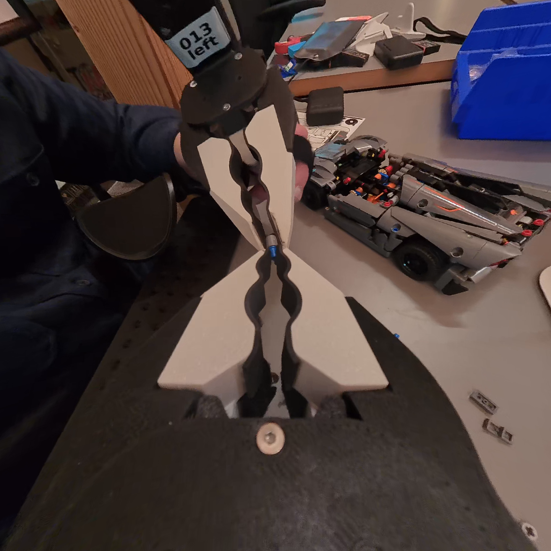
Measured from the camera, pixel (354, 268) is 0.278 m away.
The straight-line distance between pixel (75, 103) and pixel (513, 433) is 0.551 m.
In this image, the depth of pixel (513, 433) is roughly 0.178 m.
